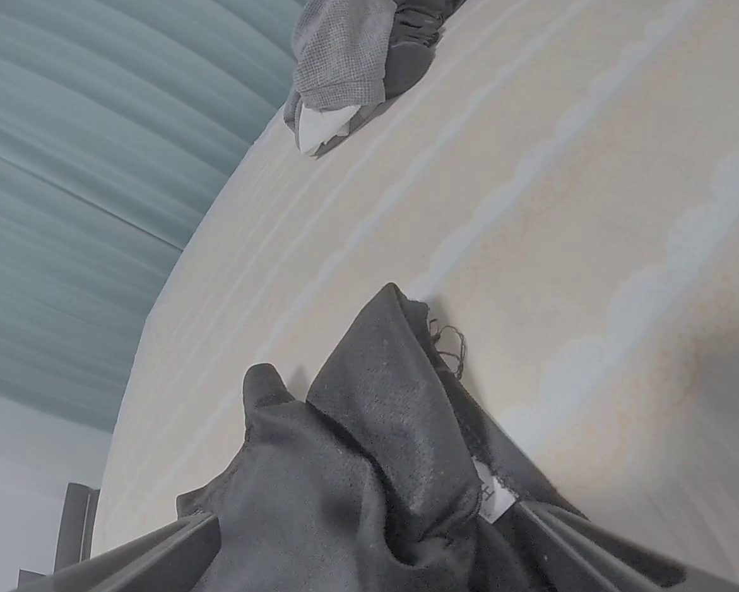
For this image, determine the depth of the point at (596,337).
Roughly 8.6 centimetres.
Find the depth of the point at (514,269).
Roughly 11.9 centimetres.
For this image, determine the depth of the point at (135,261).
It's 152.4 centimetres away.
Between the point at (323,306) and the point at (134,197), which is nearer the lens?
The point at (323,306) is closest.
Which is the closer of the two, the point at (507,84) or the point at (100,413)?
I'd say the point at (507,84).
